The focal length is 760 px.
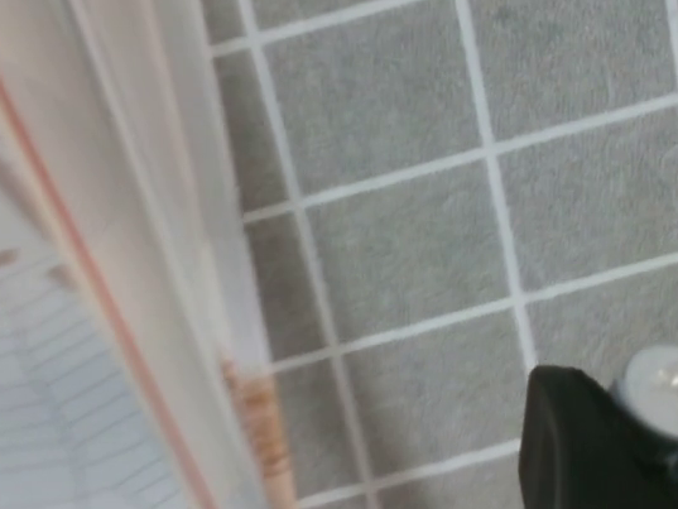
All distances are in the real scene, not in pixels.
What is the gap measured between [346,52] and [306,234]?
4.1cm

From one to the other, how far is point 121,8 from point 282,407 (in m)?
0.10

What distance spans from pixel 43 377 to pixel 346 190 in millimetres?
84

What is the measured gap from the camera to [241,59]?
6.55 inches

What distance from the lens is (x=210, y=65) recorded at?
0.17m

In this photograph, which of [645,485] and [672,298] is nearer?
[645,485]

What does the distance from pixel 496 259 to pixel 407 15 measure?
60mm

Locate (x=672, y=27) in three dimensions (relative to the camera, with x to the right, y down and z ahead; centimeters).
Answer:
(7.4, -5.0, 17.2)

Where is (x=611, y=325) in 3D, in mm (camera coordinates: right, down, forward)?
(67, 17, 189)

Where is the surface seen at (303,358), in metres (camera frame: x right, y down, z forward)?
(-0.009, 0.025, 0.184)

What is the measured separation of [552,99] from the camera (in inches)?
6.82

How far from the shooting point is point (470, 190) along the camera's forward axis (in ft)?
0.58

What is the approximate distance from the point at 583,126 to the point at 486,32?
0.03 metres

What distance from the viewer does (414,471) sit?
0.19 m

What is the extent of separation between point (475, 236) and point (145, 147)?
0.08 meters

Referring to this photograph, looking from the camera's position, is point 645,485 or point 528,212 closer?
point 645,485

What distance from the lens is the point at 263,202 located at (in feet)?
0.57

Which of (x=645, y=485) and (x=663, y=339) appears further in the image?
(x=663, y=339)

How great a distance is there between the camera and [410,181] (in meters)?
0.18

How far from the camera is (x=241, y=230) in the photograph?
0.582 feet

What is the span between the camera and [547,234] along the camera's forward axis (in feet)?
0.60
